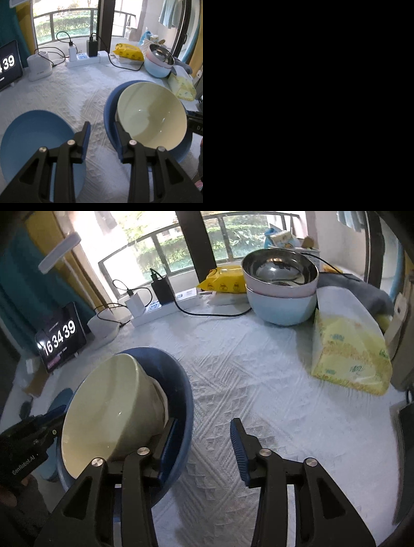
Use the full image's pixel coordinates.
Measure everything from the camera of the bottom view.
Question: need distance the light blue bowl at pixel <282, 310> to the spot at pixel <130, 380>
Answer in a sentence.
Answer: Measured point to point, the light blue bowl at pixel <282, 310> and the spot at pixel <130, 380> are 0.204 m apart.

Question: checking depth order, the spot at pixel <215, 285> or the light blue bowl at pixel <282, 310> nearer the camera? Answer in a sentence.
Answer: Of the spot at pixel <215, 285> and the light blue bowl at pixel <282, 310>, the camera is closer to the light blue bowl at pixel <282, 310>.

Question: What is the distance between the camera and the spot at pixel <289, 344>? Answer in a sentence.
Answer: In this image, the depth of the spot at pixel <289, 344> is roughly 0.205 m.

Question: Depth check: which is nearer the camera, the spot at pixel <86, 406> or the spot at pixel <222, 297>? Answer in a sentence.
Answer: The spot at pixel <86, 406> and the spot at pixel <222, 297> differ in depth, and the closer of them is the spot at pixel <86, 406>.

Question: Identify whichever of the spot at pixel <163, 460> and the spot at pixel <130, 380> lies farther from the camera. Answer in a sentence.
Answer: Of the spot at pixel <163, 460> and the spot at pixel <130, 380>, the more remote from the camera is the spot at pixel <130, 380>.

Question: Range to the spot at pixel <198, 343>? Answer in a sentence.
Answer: The distance between the lens and the spot at pixel <198, 343> is 0.264 m.

